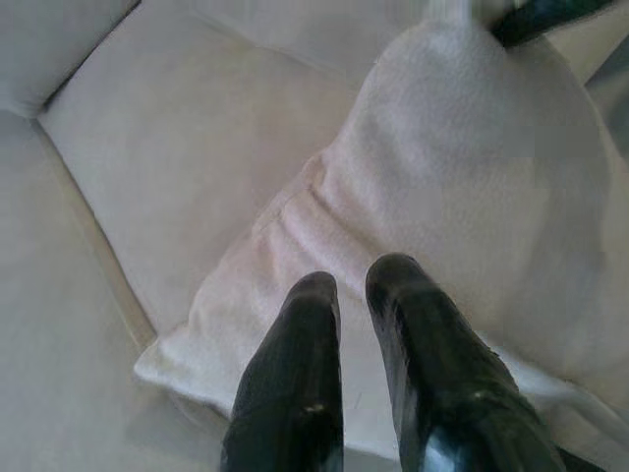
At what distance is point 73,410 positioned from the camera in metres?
0.326

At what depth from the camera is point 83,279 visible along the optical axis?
410 mm

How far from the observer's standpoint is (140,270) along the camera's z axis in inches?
14.63

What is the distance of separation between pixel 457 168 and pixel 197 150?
0.290m

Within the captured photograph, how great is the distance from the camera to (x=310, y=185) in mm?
238

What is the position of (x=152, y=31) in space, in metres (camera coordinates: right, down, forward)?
(-0.231, -0.299, 0.561)

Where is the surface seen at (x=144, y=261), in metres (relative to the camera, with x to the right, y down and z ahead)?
(-0.160, 0.019, 0.373)

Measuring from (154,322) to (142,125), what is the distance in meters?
0.256

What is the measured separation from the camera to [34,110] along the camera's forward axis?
65.8 cm

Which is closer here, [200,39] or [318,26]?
[318,26]

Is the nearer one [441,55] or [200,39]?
[441,55]

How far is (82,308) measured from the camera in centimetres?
38.6

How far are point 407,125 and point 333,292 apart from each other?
11.4cm

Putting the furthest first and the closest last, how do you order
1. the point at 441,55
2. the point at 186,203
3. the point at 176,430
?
the point at 186,203 > the point at 176,430 > the point at 441,55

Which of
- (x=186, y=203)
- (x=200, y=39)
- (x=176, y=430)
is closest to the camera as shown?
(x=176, y=430)

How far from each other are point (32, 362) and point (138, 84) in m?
0.354

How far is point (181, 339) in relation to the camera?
275 millimetres

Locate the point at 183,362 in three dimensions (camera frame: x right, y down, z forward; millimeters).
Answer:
(-89, 82, 269)

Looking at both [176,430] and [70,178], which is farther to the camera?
[70,178]

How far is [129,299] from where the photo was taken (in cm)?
37.0

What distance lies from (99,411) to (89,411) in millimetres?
10

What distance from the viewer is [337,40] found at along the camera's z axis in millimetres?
367

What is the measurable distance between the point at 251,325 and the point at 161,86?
1.235 ft
